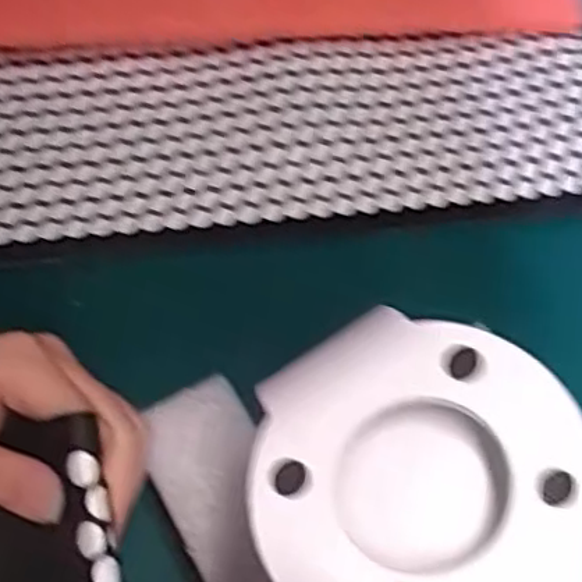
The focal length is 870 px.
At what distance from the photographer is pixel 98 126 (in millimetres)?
455

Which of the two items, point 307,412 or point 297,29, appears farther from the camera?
point 297,29

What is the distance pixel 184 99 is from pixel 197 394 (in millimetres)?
181

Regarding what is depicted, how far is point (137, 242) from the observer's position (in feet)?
1.376

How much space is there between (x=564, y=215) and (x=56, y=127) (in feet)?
0.838

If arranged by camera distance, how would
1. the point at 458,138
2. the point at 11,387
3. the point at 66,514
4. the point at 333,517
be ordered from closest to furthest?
1. the point at 333,517
2. the point at 66,514
3. the point at 11,387
4. the point at 458,138

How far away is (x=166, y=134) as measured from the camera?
453mm

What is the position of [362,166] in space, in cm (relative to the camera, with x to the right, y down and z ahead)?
(3.6, -6.1, 43.9)

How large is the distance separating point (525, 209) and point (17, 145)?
251 millimetres

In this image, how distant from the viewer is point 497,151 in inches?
17.44

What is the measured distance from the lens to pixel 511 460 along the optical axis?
229 millimetres

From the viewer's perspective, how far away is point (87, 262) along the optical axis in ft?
1.350

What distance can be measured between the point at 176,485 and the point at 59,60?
0.248m

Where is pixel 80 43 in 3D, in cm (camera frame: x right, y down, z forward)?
(-10.7, -12.5, 47.1)

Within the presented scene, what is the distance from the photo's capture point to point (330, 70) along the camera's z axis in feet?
1.527

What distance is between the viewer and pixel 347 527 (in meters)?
0.230

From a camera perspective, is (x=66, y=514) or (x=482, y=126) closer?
(x=66, y=514)

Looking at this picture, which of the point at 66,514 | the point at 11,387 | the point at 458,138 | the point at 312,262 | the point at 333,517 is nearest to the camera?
the point at 333,517

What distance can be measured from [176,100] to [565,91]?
0.201 metres

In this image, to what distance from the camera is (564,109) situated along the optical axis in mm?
451

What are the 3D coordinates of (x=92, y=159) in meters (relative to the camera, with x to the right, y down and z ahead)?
(-0.096, -0.064, 0.445)

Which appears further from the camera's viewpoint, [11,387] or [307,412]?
[11,387]

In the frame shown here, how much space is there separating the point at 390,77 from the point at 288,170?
3.06 inches
